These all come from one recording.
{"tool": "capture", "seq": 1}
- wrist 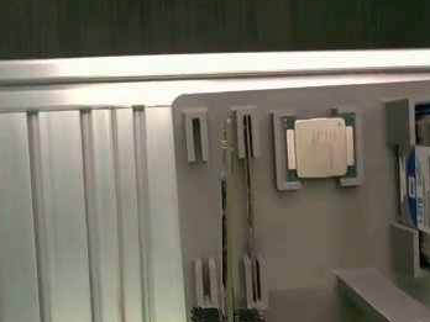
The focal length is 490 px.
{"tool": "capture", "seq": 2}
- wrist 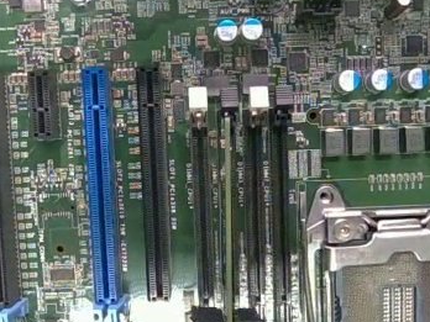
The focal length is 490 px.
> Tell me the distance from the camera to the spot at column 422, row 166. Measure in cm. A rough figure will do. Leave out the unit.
20
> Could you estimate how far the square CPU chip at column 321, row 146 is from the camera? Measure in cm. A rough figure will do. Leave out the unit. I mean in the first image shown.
35
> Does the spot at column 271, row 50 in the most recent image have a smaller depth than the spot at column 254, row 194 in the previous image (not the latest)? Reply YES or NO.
YES
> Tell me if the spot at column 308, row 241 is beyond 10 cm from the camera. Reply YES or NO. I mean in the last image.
YES
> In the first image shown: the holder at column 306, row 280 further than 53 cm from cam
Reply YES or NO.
NO
